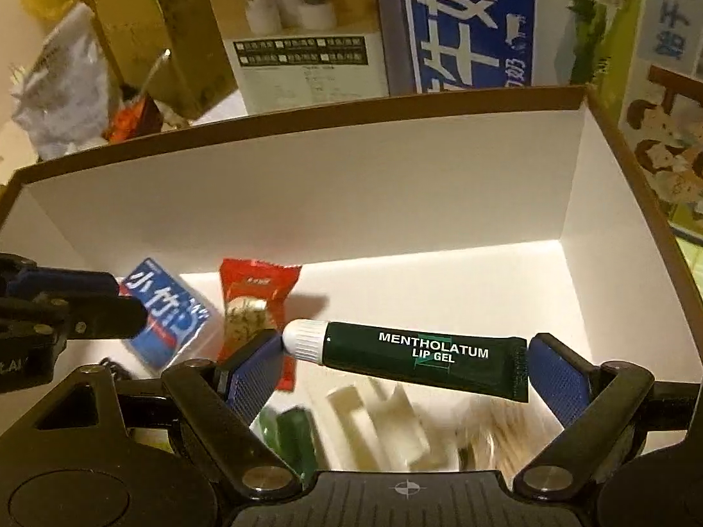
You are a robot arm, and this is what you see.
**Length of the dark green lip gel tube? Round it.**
7 cm

